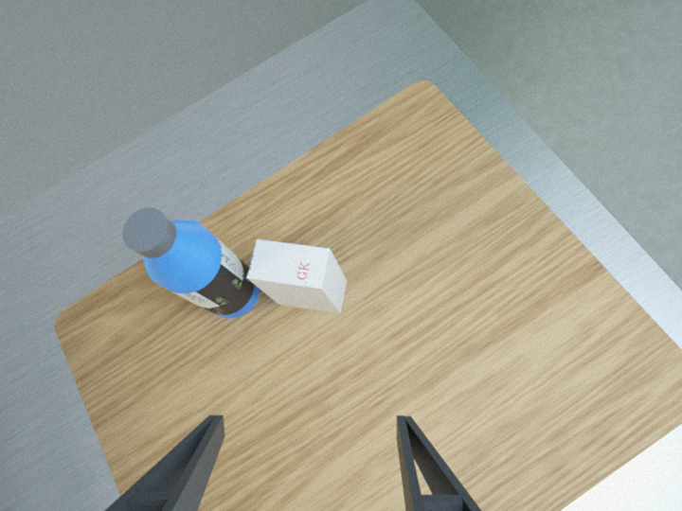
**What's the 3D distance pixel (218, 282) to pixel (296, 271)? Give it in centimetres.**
6.2 centimetres

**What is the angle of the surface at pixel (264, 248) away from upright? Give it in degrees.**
90 degrees

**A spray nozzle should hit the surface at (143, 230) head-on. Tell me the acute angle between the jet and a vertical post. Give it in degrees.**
0 degrees

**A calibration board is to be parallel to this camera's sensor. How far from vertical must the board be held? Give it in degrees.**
69 degrees

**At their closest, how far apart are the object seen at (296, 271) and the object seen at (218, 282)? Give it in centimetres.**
2.1 centimetres

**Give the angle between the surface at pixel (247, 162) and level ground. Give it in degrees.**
0 degrees

